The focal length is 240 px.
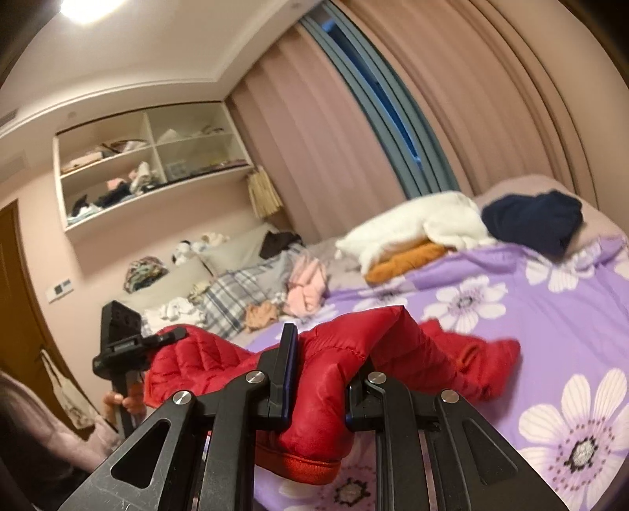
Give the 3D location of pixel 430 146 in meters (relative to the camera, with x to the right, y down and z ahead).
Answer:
(0.608, -0.645, 1.039)

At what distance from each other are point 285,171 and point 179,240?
2.910 feet

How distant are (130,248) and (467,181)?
1.963m

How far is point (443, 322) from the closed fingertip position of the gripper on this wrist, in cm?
44.1

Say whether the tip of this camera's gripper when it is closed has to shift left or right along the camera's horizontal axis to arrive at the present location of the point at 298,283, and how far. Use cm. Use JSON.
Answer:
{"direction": "left", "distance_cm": 5.8}

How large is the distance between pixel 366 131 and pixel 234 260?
111.0 centimetres

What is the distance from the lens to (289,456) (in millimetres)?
67

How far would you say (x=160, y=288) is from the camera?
113.5 centimetres

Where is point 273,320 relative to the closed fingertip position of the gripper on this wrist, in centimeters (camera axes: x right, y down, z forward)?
(-16.9, 17.3, 86.1)

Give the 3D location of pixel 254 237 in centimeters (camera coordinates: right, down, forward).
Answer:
(-40.5, -22.2, 162.9)

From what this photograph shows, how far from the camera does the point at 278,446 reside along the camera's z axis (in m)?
0.069

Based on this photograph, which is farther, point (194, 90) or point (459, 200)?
point (194, 90)

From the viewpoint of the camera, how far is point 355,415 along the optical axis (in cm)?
6.8

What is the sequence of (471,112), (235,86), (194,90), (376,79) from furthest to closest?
(235,86) → (194,90) → (376,79) → (471,112)

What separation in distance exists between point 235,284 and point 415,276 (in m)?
0.891

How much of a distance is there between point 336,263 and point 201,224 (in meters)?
1.039

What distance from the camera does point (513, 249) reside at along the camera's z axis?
0.436 m

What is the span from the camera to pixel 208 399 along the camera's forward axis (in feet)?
0.234

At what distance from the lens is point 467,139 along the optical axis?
0.912 m

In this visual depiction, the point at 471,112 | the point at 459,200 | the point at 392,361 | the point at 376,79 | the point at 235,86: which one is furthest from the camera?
the point at 235,86

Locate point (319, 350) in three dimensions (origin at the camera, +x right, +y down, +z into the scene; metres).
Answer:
(0.002, 0.033, 0.096)

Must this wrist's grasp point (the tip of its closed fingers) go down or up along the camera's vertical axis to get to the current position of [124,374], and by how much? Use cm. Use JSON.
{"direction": "down", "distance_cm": 11.1}

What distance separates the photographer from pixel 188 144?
1.365 meters

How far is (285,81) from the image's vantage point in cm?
128.5

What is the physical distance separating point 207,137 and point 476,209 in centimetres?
171.2

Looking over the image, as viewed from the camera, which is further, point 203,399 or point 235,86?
point 235,86
